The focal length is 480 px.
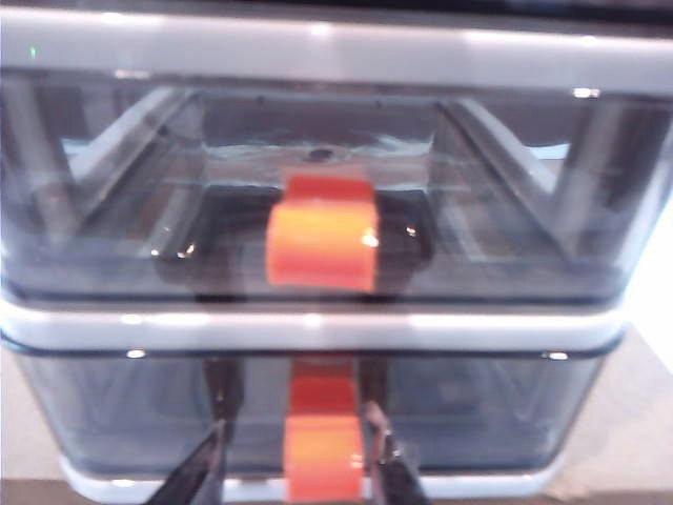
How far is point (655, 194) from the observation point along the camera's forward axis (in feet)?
0.346

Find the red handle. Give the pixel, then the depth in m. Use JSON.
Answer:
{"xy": [323, 456], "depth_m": 0.099}

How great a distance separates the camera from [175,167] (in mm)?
97

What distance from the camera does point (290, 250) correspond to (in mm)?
89

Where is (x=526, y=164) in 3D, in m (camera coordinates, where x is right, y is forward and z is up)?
(0.039, 0.102, 0.019)

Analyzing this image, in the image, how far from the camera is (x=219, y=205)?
0.330ft

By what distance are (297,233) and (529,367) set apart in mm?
72

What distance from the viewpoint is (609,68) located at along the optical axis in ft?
0.291

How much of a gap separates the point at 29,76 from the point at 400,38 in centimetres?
6.7

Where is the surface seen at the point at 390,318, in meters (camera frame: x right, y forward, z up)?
(0.010, 0.110, -0.015)

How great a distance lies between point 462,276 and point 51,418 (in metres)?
0.108

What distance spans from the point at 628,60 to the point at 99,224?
0.109 m

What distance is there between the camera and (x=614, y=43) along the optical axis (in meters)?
0.086

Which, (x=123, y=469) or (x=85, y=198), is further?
(x=123, y=469)

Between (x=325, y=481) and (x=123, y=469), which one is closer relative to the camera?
(x=325, y=481)

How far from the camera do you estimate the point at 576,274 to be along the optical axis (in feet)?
0.369

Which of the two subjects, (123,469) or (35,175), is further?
(123,469)

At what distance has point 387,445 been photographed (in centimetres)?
8.8
